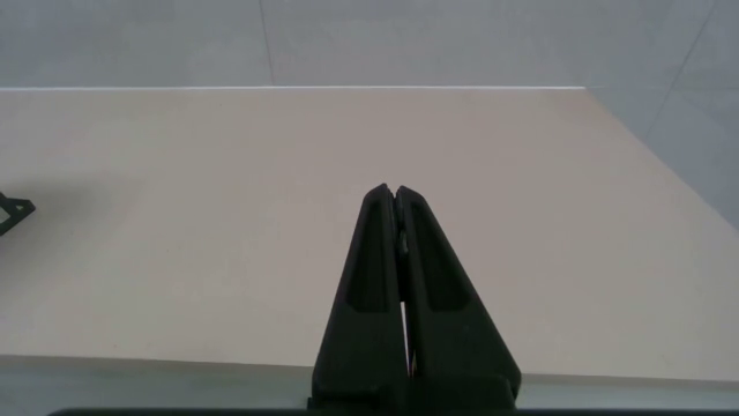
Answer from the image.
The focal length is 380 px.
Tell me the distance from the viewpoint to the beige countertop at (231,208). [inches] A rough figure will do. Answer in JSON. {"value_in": 18}
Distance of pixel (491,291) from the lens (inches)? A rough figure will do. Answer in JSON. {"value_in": 15}
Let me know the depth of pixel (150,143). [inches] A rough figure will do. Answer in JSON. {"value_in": 23}
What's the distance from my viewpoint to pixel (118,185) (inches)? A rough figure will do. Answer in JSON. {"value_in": 20}
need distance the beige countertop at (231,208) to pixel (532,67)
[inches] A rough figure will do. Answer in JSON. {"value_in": 24}
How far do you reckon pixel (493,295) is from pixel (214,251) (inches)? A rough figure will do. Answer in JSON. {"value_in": 12}
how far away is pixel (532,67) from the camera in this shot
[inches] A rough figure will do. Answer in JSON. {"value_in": 28}
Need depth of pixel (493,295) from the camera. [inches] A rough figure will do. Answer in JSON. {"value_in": 15}
